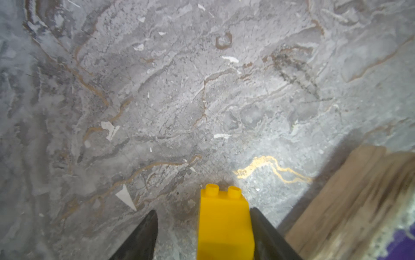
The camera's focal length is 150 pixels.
Where along the depth axis is the small yellow studded plastic brick at pixel (224,224), counting from the camera? No need to be exact. Tell me briefly. Its depth is about 8 centimetres.
The spot at (287,17) is how far from the small yellow studded plastic brick at pixel (224,224)? No need to be exact. Tell me briefly. It's about 15 centimetres.
Guess how far the spot at (91,189) is from the lens. No need to be exact. Tell me briefly. 11 centimetres, roughly.
depth from camera for the spot at (261,175)
No need to be exact. Tell me briefly. Its depth is about 11 centimetres.
